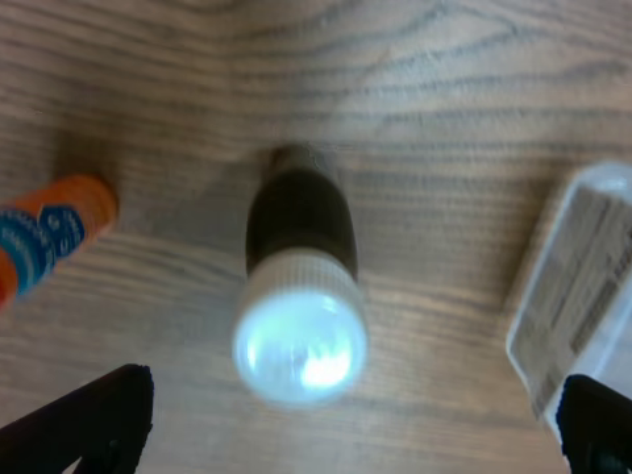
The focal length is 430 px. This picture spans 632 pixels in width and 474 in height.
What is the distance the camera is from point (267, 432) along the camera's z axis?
23.8 centimetres

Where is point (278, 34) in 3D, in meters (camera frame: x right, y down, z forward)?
(-0.015, -0.080, 0.171)

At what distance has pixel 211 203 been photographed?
7.65 inches

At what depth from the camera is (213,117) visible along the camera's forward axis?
0.596ft

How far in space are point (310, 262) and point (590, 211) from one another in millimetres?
129

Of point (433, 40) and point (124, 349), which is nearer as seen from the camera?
point (433, 40)

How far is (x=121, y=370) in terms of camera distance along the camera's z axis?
3.56 inches

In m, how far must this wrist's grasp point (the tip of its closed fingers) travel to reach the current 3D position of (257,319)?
0.028

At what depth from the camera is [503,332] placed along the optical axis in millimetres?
219

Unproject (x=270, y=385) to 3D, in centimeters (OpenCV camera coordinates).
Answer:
(-1.1, 3.7, 10.8)

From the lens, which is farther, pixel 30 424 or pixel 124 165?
pixel 124 165

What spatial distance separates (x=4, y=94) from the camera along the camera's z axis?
0.179 metres

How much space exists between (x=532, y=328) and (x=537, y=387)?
2.8 cm

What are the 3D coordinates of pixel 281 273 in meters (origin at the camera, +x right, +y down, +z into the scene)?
(-0.009, 0.009, 0.114)

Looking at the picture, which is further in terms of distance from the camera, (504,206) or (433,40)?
(504,206)

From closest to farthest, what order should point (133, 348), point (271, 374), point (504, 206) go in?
point (271, 374), point (504, 206), point (133, 348)

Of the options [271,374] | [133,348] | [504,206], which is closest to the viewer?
[271,374]

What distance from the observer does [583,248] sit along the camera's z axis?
0.544 ft

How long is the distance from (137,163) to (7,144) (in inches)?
2.01

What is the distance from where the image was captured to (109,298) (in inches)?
8.23

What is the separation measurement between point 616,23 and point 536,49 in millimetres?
36

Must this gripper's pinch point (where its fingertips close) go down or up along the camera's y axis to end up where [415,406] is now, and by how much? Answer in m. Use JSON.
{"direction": "down", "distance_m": 0.060}

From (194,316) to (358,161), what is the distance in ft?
0.357

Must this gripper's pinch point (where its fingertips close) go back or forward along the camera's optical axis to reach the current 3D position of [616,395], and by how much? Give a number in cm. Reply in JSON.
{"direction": "back", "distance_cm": 2.1}

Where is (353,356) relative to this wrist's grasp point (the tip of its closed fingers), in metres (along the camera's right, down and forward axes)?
(0.002, -0.004, 0.012)

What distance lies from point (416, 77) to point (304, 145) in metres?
0.055

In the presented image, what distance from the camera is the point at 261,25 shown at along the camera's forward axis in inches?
6.69
